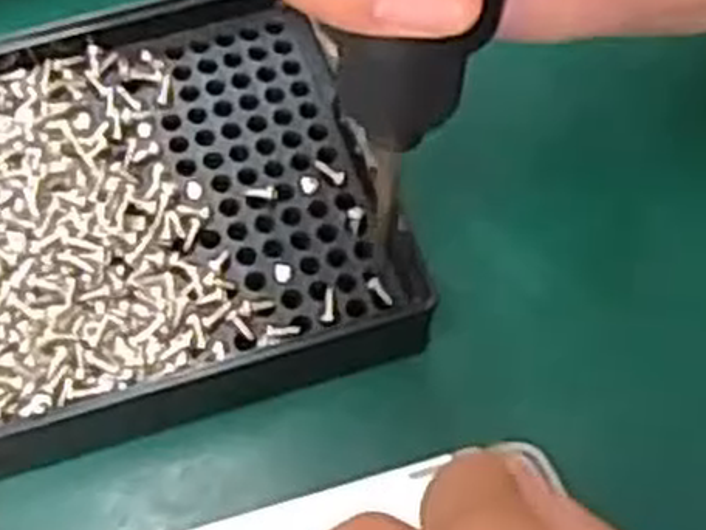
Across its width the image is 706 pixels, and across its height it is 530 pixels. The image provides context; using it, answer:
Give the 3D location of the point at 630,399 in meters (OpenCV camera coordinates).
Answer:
(0.058, 0.028, 0.252)

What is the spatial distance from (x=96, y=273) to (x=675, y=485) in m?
0.125

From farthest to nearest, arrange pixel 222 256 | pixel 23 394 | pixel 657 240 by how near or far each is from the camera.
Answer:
1. pixel 657 240
2. pixel 222 256
3. pixel 23 394

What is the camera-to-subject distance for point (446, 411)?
0.248 metres

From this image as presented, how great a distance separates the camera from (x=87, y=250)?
0.766 feet

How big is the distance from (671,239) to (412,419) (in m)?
0.073

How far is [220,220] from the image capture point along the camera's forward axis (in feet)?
0.812

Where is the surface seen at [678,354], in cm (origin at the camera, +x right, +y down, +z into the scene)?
(6.9, 1.9, 25.8)

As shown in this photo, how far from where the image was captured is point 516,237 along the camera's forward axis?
0.266 m

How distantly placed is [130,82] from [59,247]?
48 millimetres

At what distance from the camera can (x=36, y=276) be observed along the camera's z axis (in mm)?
228

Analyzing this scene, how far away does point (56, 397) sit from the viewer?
0.221m

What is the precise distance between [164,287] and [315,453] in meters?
0.047

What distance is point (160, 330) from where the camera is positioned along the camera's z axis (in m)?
0.232

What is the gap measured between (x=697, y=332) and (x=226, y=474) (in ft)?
0.349

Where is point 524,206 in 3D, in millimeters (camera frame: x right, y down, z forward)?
(38, -13, 269)

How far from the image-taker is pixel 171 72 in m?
0.262

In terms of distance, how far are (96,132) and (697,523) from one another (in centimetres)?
14.9

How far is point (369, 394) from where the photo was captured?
250 mm

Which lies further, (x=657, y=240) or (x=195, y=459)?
(x=657, y=240)

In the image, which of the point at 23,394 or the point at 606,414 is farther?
the point at 606,414

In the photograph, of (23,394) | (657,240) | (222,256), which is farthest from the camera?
(657,240)

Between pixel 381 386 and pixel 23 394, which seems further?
pixel 381 386
